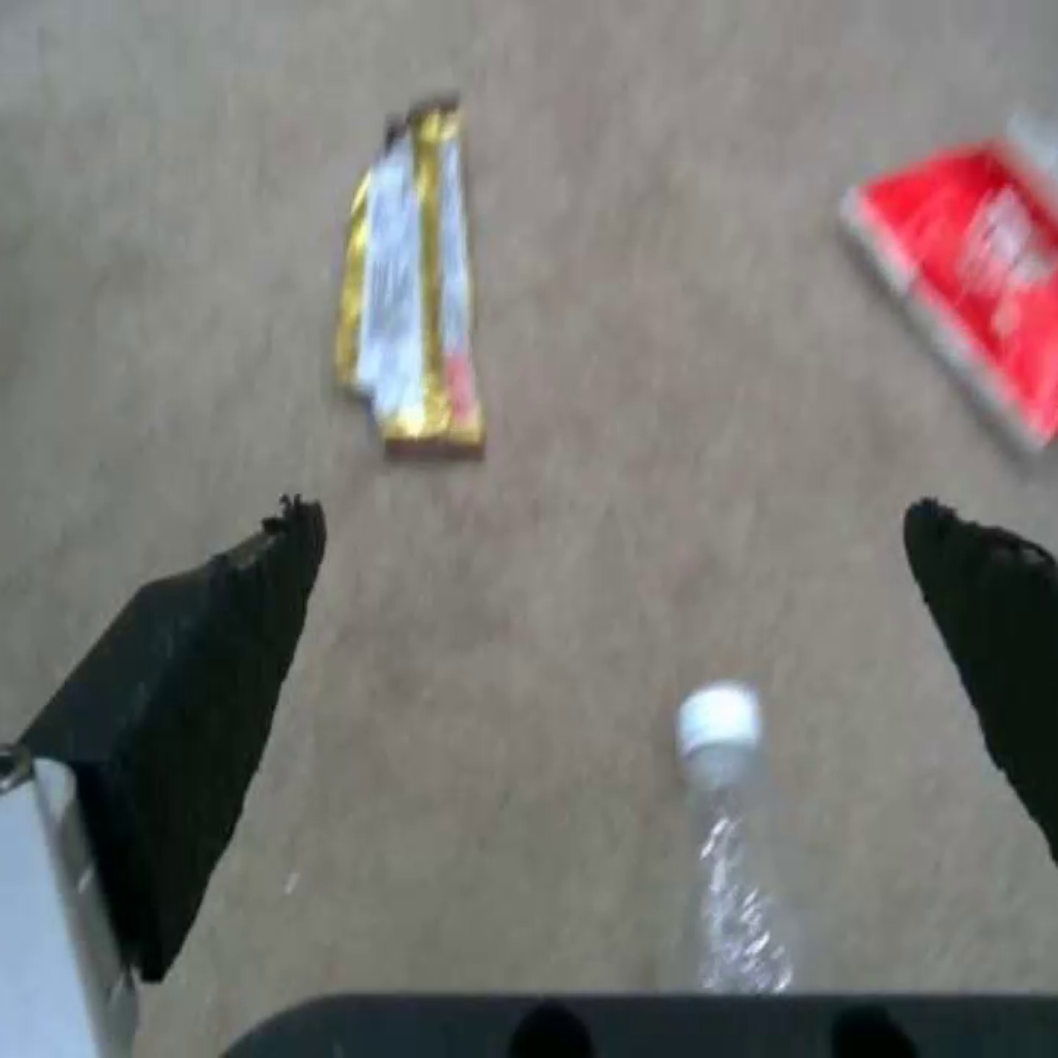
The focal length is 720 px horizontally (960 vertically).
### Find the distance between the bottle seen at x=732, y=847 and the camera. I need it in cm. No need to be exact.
Close to 28 cm.

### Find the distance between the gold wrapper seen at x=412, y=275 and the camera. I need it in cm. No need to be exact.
Close to 39 cm.

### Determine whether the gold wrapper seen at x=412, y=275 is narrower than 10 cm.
yes

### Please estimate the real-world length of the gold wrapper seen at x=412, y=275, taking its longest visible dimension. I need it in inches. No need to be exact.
Estimated 7 in.

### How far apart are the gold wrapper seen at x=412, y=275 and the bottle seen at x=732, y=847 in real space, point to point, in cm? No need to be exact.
Straight line: 27 cm.

